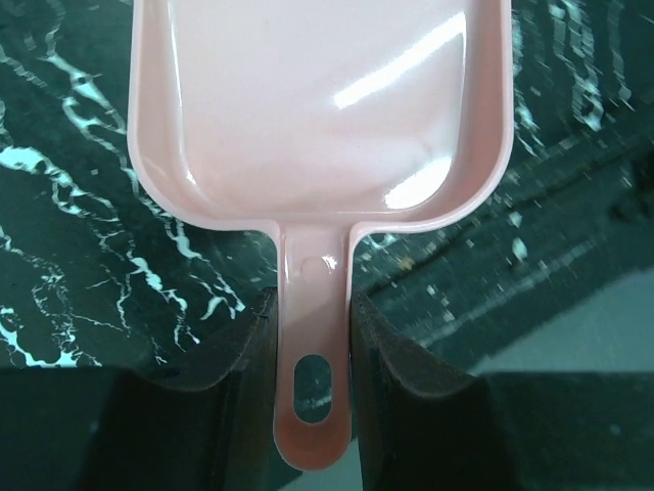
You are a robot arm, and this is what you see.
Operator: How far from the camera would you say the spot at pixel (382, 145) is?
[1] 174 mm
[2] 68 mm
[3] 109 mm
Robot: 1
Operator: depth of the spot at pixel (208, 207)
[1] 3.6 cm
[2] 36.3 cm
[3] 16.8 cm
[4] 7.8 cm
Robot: 3
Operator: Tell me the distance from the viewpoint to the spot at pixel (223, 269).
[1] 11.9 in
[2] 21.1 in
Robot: 1
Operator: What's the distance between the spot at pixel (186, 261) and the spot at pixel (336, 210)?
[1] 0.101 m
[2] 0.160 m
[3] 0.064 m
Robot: 2
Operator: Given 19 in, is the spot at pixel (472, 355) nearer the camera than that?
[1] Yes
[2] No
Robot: 1
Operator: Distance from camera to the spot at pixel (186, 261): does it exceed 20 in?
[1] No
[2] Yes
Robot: 1
